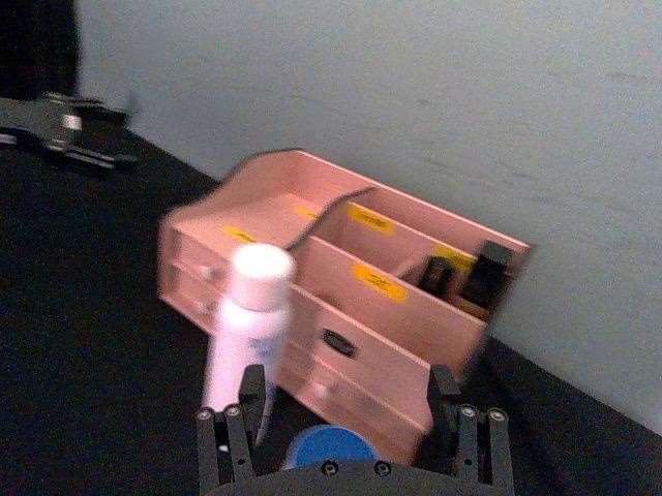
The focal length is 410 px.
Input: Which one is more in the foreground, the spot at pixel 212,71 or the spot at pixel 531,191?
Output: the spot at pixel 531,191
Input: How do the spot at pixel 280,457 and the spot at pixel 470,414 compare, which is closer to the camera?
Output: the spot at pixel 470,414
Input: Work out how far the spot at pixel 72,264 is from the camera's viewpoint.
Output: about 0.414 meters
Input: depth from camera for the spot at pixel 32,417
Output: about 0.266 meters
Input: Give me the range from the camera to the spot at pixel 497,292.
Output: about 0.303 meters
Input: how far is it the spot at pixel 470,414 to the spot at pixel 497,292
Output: about 0.187 meters
